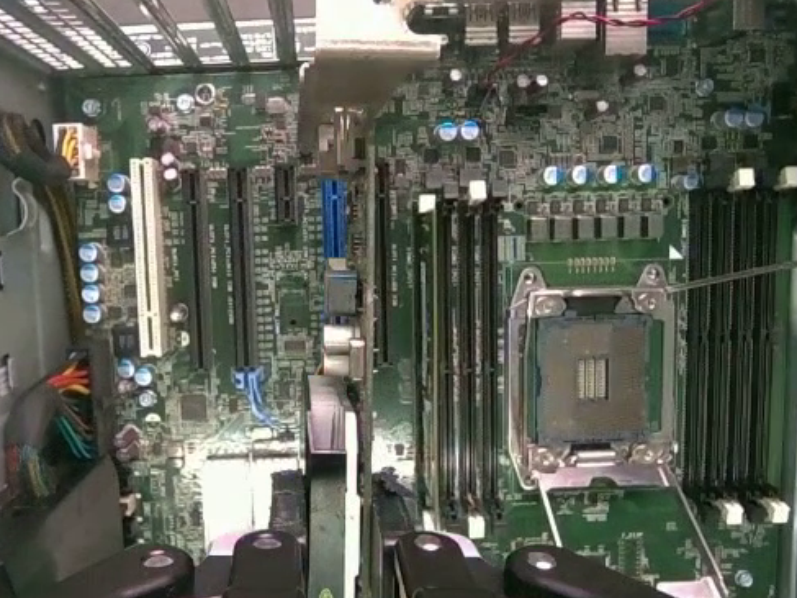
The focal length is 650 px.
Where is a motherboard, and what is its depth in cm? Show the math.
Location: (567, 217)
Edges: (95, 340), (784, 317)
Apparent span = √((784 - 95)² + (340 - 317)²) = 689 px
Real span ≈ 31.2 cm
Depth = focal length × real span / apparent span = 650 × 31.2 / 689 = 29.4 cm
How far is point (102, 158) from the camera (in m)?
0.29
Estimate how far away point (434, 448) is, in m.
0.29
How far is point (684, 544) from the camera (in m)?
0.30
